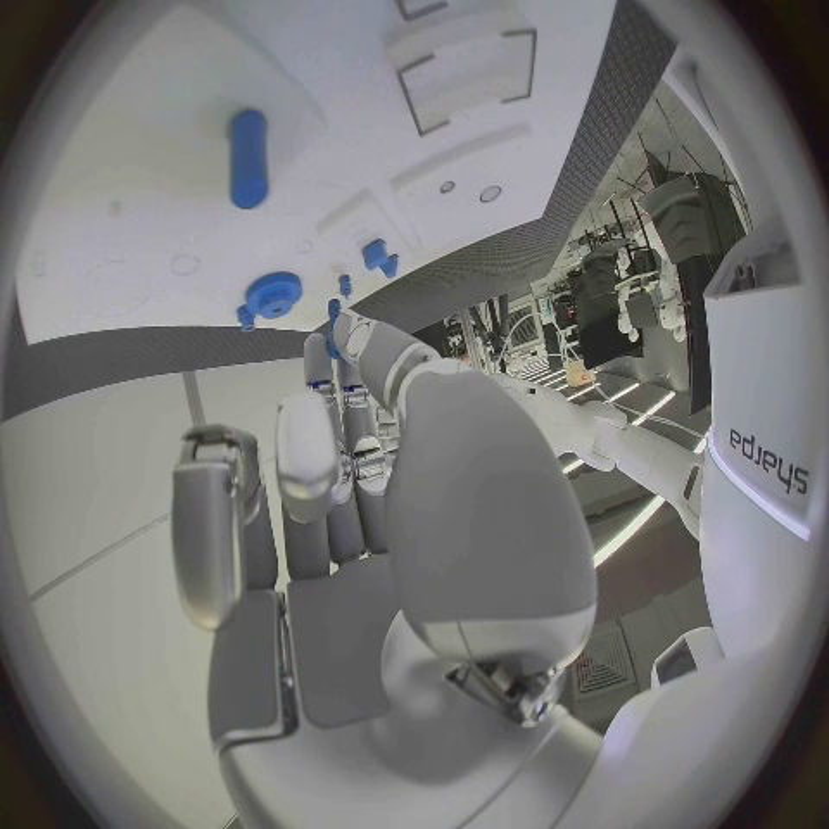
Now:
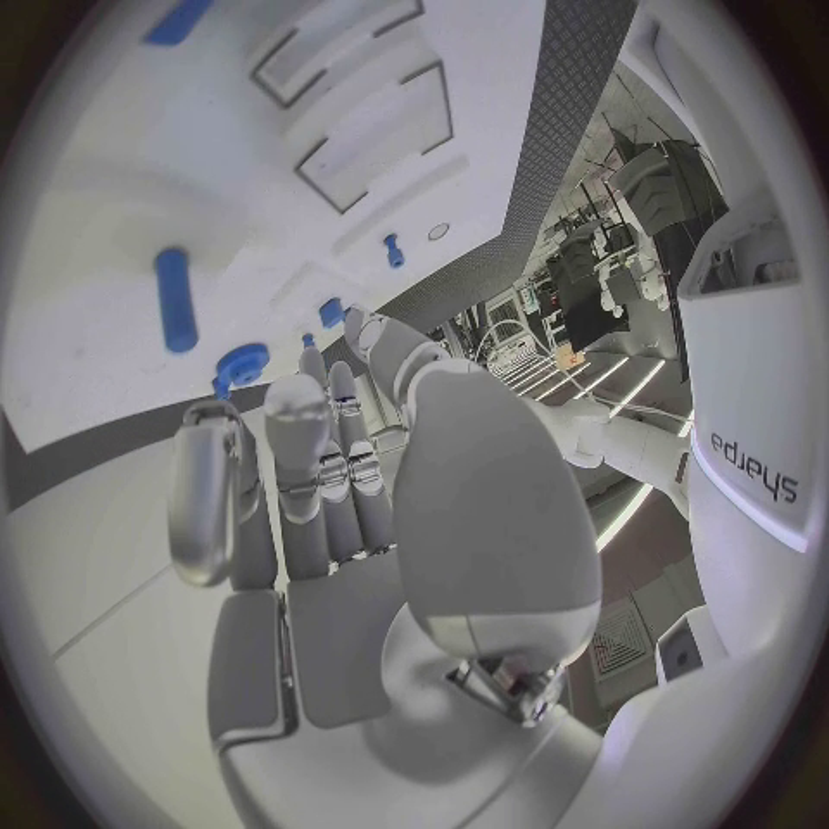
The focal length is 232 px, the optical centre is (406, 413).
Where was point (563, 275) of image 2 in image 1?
[583, 290]
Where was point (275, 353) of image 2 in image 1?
[308, 289]
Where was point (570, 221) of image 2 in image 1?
[596, 237]
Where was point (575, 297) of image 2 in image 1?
[592, 315]
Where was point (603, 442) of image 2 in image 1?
[617, 448]
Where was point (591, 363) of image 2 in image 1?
[601, 384]
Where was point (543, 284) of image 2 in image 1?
[561, 296]
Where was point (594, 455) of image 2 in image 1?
[608, 458]
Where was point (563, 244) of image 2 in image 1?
[587, 258]
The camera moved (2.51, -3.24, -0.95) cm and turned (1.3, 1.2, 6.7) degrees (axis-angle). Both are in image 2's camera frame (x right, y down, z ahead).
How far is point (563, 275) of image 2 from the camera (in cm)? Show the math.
Same point in image 1: (583, 290)
Lens distortion: too large to triangulate
Depth: about 212.1 cm
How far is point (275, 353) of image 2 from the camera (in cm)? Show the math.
Same point in image 1: (308, 289)
Lens distortion: too large to triangulate
Depth: about 24.1 cm
